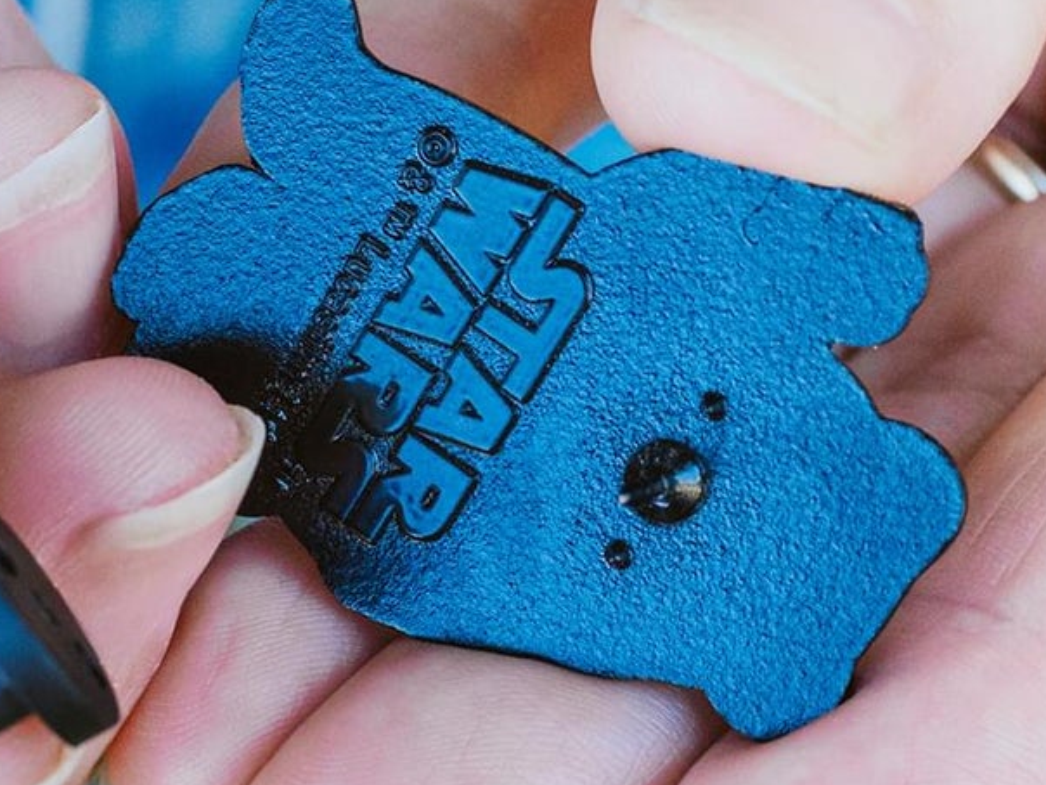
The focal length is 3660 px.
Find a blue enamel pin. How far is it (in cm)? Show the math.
Position in the image: (553, 378)
Edges: (198, 179), (910, 579)
Span in pixels = √((910 − 198)² + (579 − 179)²) = 817 px
Physical span ≈ 3.9 cm
Distance from the camera = focal length × physical span ÷ span in pixels = 3660 × 3.9 ÷ 817 = 17.5 cm
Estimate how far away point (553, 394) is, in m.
0.18
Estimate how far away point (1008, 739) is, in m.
0.17
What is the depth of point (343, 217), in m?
0.18
